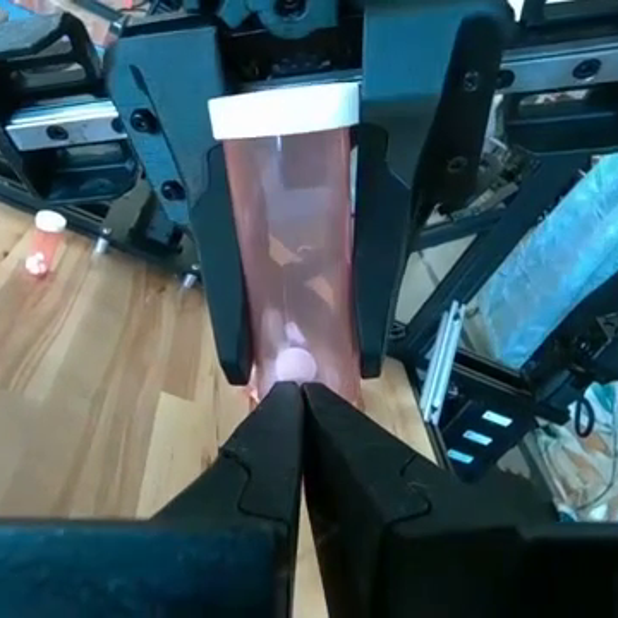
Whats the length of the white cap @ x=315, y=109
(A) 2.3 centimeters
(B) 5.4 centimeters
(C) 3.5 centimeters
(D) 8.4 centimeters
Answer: (C) 3.5 centimeters
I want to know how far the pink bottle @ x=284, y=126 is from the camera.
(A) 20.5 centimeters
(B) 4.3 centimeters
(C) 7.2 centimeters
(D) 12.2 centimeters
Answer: (D) 12.2 centimeters
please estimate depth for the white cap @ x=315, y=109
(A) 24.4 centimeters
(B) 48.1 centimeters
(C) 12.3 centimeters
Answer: (C) 12.3 centimeters
